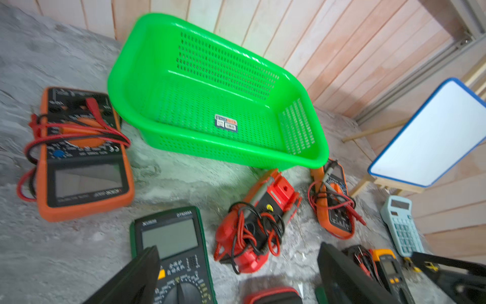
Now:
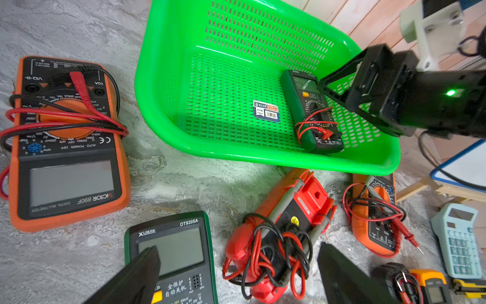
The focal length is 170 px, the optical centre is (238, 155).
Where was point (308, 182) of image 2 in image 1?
[277, 179]
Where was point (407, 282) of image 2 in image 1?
[363, 255]
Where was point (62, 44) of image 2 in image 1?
[70, 79]
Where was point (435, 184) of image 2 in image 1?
[372, 178]
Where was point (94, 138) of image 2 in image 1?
[105, 147]
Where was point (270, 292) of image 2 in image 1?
[254, 261]
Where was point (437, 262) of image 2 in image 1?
[389, 245]
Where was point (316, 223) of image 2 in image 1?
[286, 208]
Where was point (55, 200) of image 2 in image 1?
[76, 193]
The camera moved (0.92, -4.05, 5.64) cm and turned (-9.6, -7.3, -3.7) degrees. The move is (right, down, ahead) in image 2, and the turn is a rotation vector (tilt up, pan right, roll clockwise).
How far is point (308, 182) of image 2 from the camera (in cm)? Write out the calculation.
In image 1: (277, 179)
Lens distortion: small
Corrected for the turn = (277, 179) rotated by (9.6, 7.3, 3.7) degrees = (299, 154)
Shift in y = 154 - 182 = -28 px
Pixels from centre = 154 - 155 = -1 px
Depth = (focal length * move down - pixels from centre * move ahead) / shift = (170 * (-4.05) - (-1) * 5.64) / (-28) = (-688.5 - (-5.64)) / (-28) = -682.86 / (-28) = 24.4 cm
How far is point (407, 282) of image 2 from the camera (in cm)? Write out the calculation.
In image 1: (363, 255)
Lens distortion: small, but non-square pixels can throw off triangulation
Estimated depth ≈ 25.7 cm
